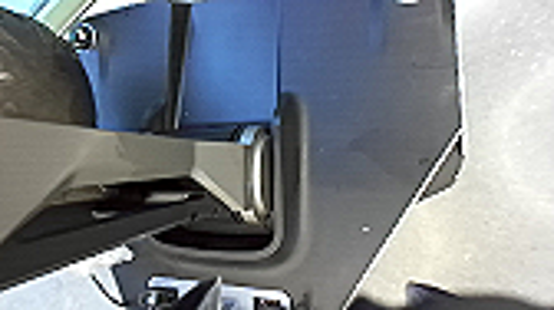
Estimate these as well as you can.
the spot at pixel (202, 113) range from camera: 48.3 cm
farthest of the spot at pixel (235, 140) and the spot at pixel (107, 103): the spot at pixel (107, 103)
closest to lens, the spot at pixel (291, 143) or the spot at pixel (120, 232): the spot at pixel (120, 232)
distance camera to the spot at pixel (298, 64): 41.0 cm
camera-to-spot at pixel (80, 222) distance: 17.6 cm
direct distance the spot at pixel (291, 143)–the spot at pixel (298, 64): 11.4 cm
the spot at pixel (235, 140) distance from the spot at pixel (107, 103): 31.0 cm
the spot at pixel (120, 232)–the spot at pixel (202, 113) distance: 31.9 cm
